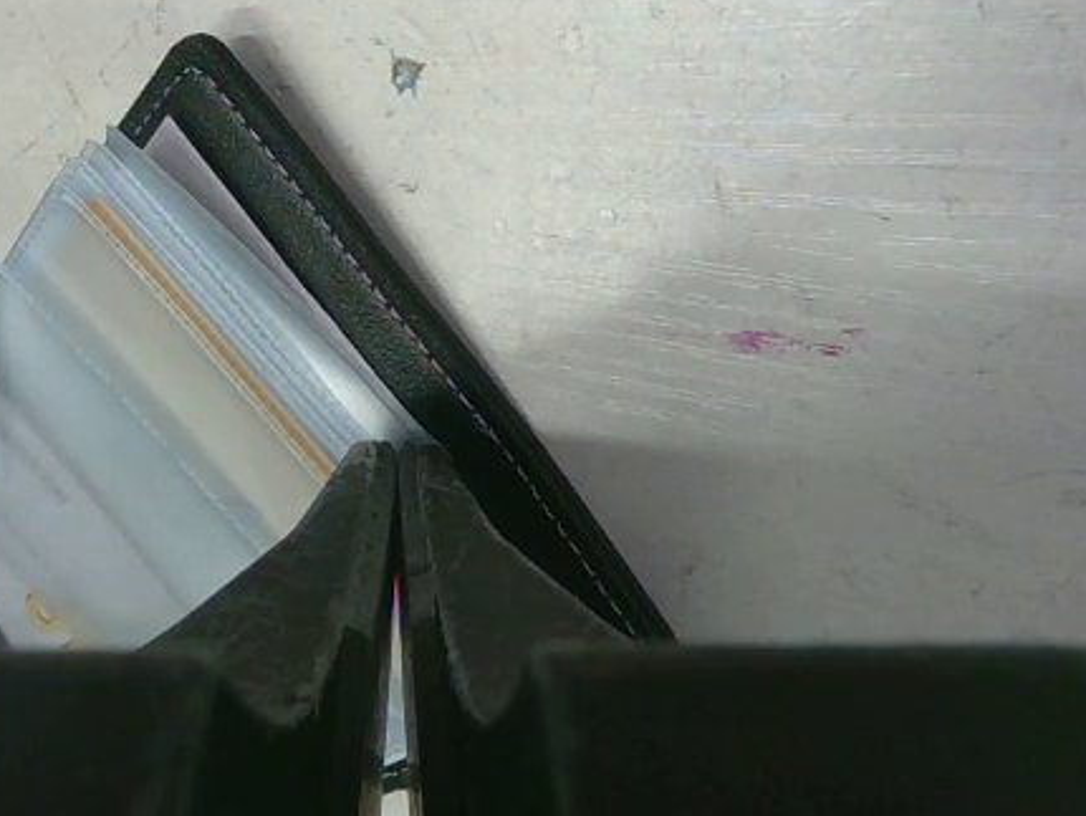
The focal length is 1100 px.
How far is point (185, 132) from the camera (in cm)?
14.8
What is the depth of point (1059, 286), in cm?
10.5
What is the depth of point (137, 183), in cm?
15.1
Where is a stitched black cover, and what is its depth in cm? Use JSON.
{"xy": [203, 92], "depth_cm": 14.5}
